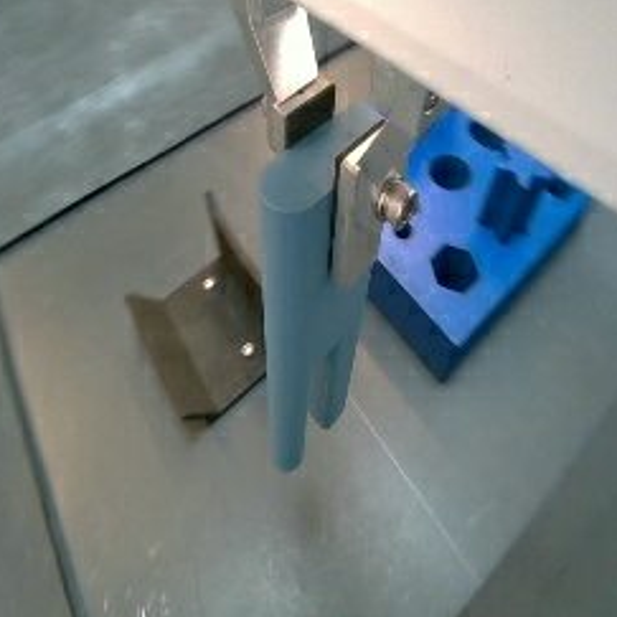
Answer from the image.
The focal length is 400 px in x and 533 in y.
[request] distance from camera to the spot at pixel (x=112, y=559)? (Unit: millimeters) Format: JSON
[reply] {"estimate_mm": 303}
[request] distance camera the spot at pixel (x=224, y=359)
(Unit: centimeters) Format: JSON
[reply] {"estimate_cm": 37.3}
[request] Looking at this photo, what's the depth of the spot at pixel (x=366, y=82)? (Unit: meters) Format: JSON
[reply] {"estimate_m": 0.578}
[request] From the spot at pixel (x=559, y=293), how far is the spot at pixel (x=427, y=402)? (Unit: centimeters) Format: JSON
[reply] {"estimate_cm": 17.2}
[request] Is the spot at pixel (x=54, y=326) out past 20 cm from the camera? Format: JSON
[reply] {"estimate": true}
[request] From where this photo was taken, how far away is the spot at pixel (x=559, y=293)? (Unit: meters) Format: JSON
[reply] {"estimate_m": 0.404}
